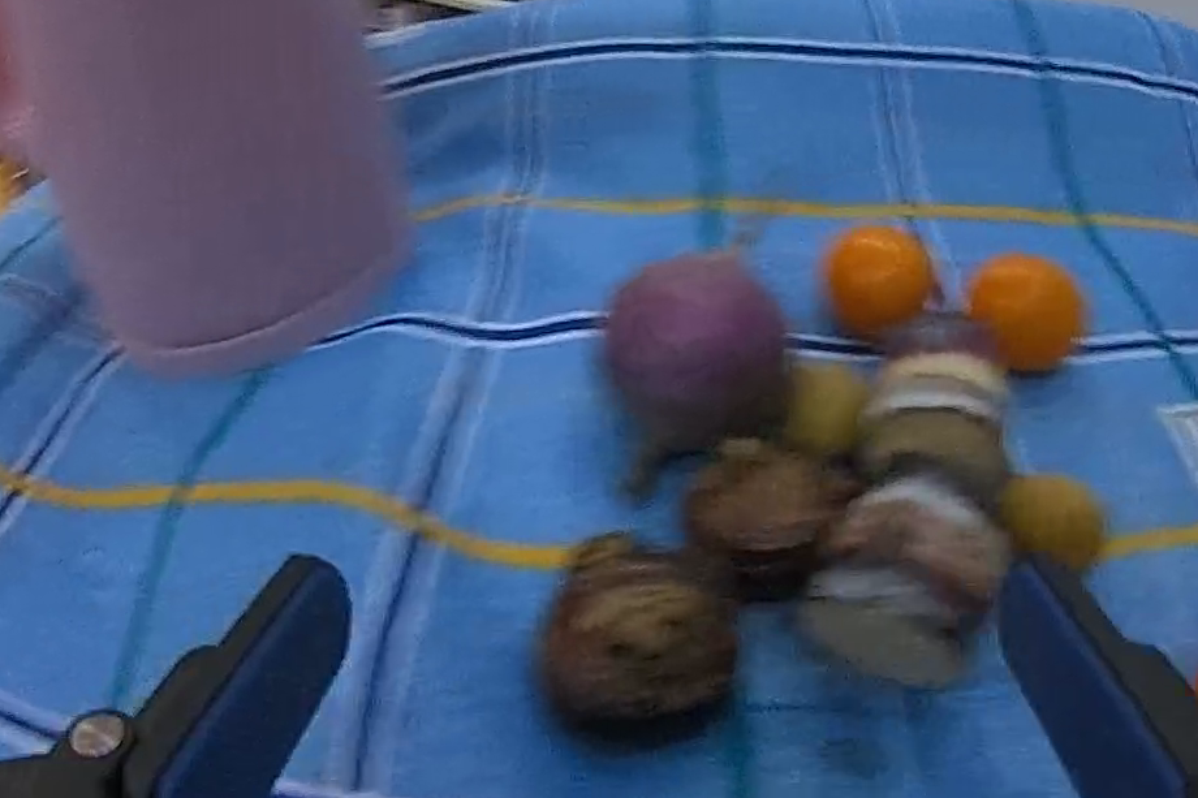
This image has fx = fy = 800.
the purple turnip at (697, 346) width estimate - 4.2 cm.
depth of the tall lilac kettle at (176, 34) - 18.2 cm.
the purple turnip at (697, 346) depth value - 18.1 cm.
